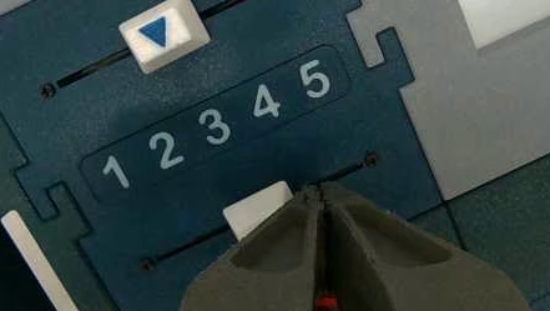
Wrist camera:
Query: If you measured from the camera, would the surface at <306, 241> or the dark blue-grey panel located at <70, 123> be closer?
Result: surface at <306, 241>
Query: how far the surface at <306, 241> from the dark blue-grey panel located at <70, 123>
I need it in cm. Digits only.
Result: 7.9
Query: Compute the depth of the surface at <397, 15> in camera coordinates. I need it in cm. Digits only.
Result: 14.3
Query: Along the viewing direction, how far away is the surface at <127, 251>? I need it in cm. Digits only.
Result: 15.7
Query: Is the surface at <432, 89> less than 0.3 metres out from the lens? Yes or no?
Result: yes
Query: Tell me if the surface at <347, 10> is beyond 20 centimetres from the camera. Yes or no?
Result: no
